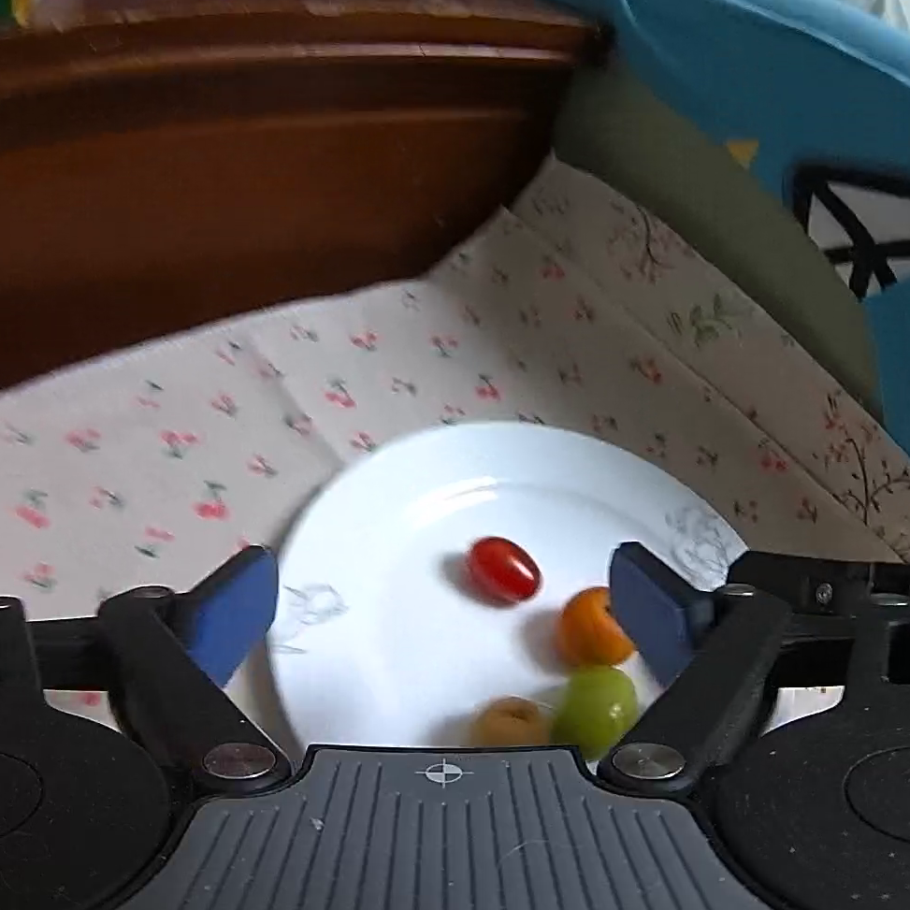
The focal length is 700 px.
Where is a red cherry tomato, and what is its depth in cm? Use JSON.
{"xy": [504, 568], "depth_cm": 25.6}
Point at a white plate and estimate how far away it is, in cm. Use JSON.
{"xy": [408, 491], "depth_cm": 28.7}
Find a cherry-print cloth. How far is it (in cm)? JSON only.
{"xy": [69, 455], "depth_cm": 27.2}
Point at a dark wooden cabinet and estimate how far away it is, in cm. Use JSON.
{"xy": [116, 193], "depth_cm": 29.9}
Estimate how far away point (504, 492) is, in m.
0.302
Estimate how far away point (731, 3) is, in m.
0.286
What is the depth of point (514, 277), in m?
0.399
